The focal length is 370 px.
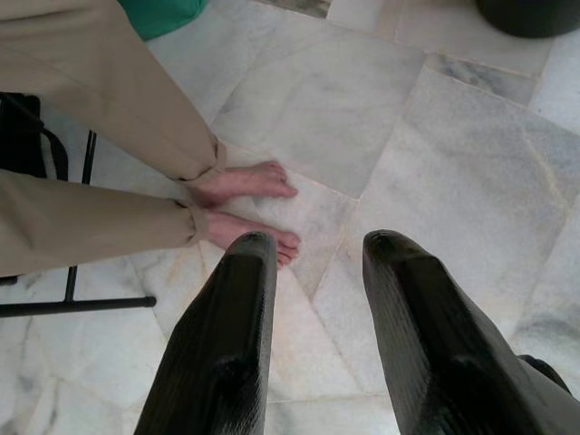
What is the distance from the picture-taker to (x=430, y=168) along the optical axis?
670 mm

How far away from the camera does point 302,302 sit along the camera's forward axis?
68.6cm

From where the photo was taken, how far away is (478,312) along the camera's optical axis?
0.064 m

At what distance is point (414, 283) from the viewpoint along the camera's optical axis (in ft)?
0.226

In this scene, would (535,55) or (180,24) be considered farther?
(180,24)

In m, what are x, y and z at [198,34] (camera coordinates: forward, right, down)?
(0.890, -0.234, -0.436)

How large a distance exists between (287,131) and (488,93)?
1.252 feet

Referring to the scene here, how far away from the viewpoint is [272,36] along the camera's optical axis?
2.712ft

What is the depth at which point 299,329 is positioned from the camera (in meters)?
0.679

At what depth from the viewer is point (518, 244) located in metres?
0.609

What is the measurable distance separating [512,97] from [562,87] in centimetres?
7.7

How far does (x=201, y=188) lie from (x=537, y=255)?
1.947 feet

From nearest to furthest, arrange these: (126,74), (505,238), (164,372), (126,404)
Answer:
(164,372), (126,74), (505,238), (126,404)

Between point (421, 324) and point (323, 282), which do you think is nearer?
point (421, 324)

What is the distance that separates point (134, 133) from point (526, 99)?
644 mm

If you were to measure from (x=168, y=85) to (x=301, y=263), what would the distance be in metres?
0.385

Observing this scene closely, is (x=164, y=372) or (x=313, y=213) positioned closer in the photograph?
(x=164, y=372)

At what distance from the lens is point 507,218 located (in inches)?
24.43

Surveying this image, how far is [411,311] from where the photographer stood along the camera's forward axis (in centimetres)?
6.5

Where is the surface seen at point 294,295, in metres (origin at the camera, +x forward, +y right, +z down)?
(0.692, -0.001, 0.151)

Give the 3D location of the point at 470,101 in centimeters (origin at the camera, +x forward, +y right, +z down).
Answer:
(67.1, 32.1, -20.6)

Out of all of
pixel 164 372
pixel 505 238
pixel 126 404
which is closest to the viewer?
pixel 164 372

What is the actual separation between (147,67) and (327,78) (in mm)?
425
